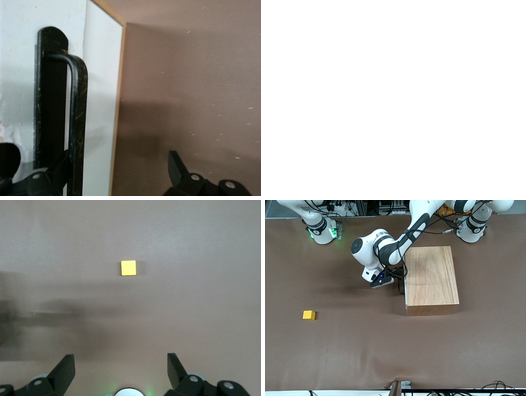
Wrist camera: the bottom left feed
In the end effector's own frame, reaching the block located at (128, 268) takes a move of 0.5 cm to the right, 12.1 cm up and 40.8 cm forward.
